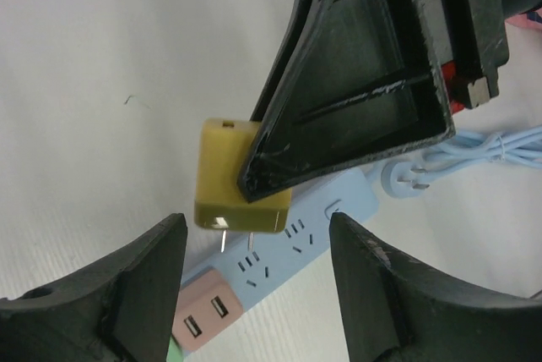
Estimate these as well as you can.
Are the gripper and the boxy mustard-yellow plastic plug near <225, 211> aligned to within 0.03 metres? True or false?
True.
